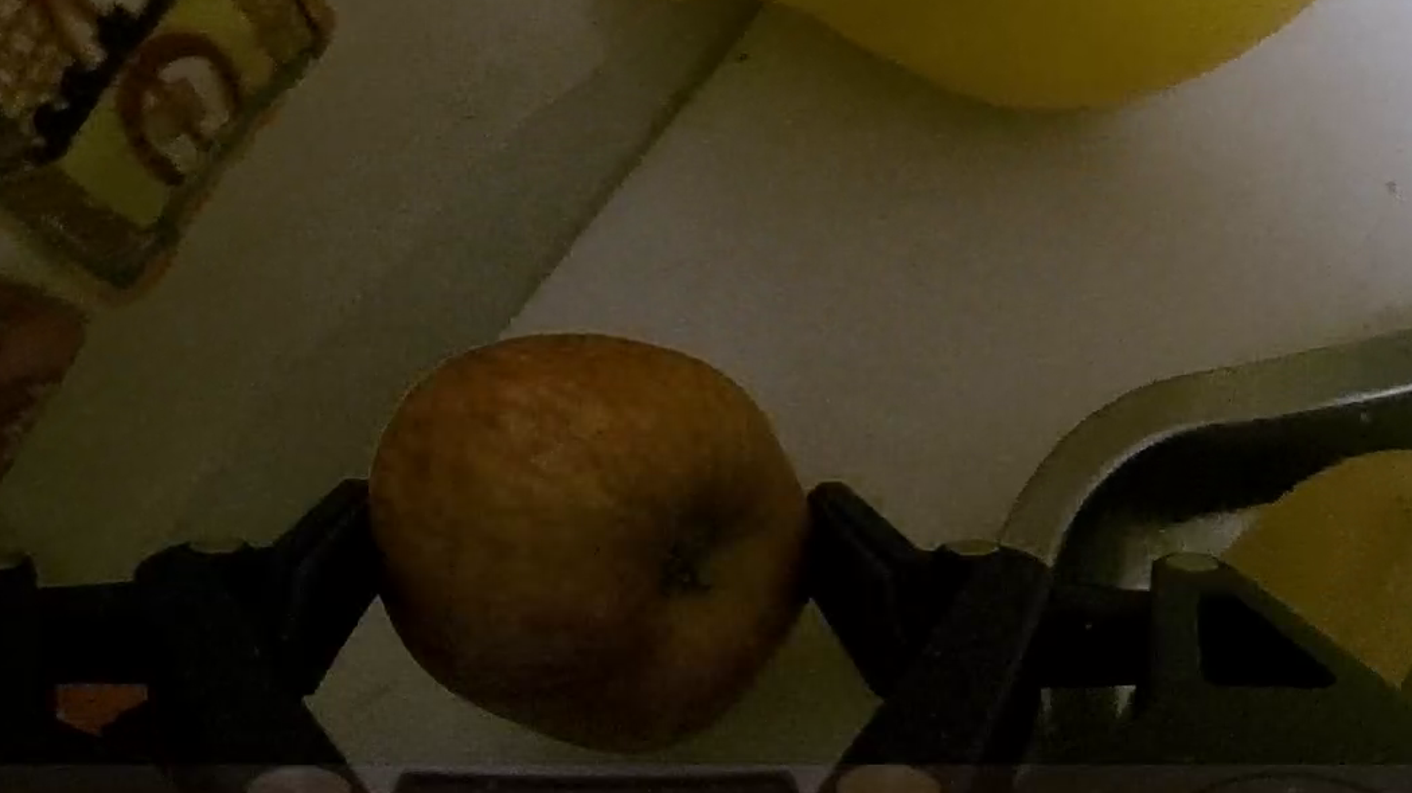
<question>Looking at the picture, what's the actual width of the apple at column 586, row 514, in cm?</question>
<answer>About 5.3 cm</answer>
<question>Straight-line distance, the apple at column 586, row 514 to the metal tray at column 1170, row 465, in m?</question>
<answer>About 0.109 m</answer>
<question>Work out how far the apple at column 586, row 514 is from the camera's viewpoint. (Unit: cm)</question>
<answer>About 10.7 cm</answer>
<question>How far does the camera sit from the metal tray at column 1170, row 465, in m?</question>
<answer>About 0.150 m</answer>
